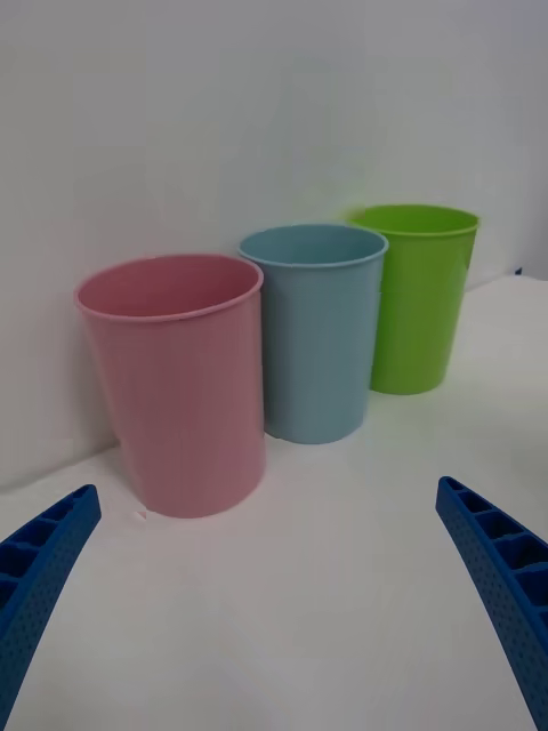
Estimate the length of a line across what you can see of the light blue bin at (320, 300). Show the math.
Physical span ≈ 26.8 cm
Edges: (313, 225), (313, 443)
Apparent span = 443 − 225 = 218 px
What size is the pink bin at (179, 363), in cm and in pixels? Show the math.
Physical span ≈ 26.5 cm
Edges: (168, 256), (172, 515)
Apparent span = √((172 − 168)² + (515 − 256)²) = 259 px
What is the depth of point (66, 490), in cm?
49.0
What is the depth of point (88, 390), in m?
0.502
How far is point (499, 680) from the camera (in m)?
0.312
